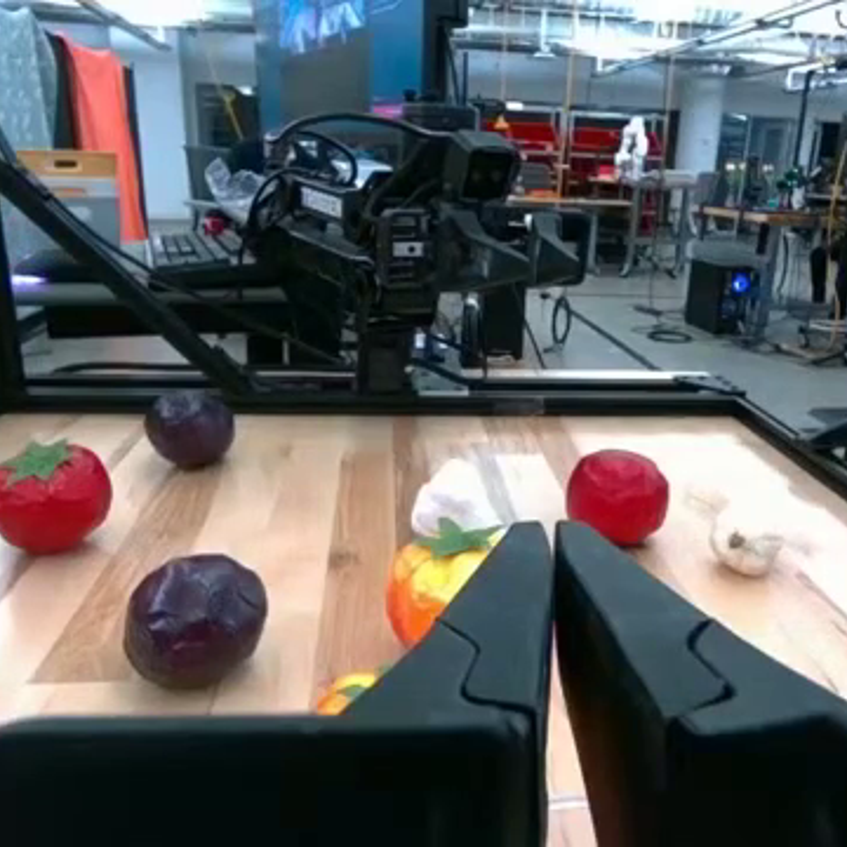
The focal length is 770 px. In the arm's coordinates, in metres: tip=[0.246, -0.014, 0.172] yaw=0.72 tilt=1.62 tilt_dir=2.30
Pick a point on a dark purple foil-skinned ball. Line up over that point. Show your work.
Dark purple foil-skinned ball: pixel (198, 603)
Where the gripper would land: below the picture
Error right in the picture ≈ -0.136 m
Error up in the picture ≈ 0.219 m
Picture right, in the arm's axes = (cos(yaw), sin(yaw)) = (cos(0.72), sin(0.72)) = (0.752, 0.659)
Picture up, in the arm's axes = (-sin(yaw), cos(yaw)) = (-0.659, 0.752)
Move = error right · picture right + error up · picture up = -0.136 · (0.752, 0.659) + 0.219 · (-0.659, 0.752) = (-0.247, 0.075) m
Target = tip + move = (0.246, -0.014) + (-0.247, 0.075) = (-0.001, 0.061) m
Length of the move = √((-0.247)² + 0.075²) = 0.258 m
Lined up already (within 0.02 m)? 0.258 ≥ 0.02, so no
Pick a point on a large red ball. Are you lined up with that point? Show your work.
Large red ball: pixel (617, 485)
Where the gripper would land: below the picture
Error right in the picture ≈ 0.085 m
Error up in the picture ≈ 0.370 m
Picture right, in the arm's axes = (cos(yaw), sin(yaw)) = (cos(0.72), sin(0.72)) = (0.752, 0.659)
Picture up, in the arm's axes = (-sin(yaw), cos(yaw)) = (-0.659, 0.752)
Move = error right · picture right + error up · picture up = 0.085 · (0.752, 0.659) + 0.370 · (-0.659, 0.752) = (-0.180, 0.334) m
Target = tip + move = (0.246, -0.014) + (-0.180, 0.334) = (0.066, 0.320) m
Length of the move = √((-0.180)² + 0.334²) = 0.379 m
Lined up (within 0.02 m)? 0.379 ≥ 0.02, so no
